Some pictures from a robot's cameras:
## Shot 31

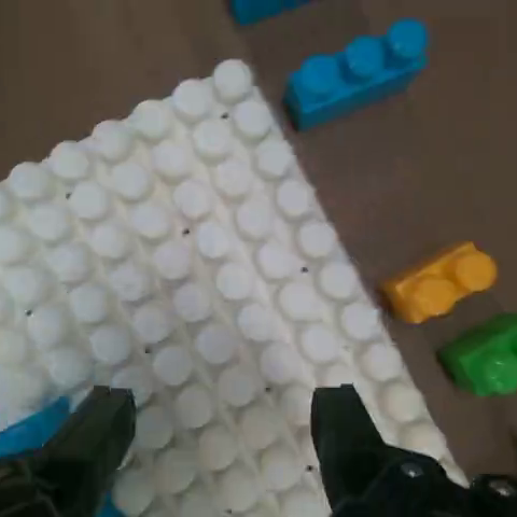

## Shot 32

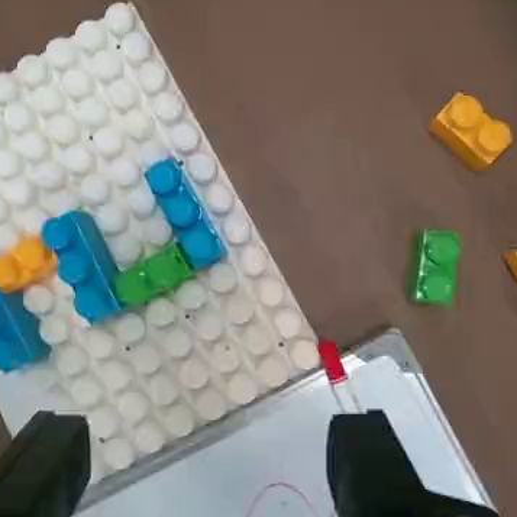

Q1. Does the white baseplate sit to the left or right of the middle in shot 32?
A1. Left

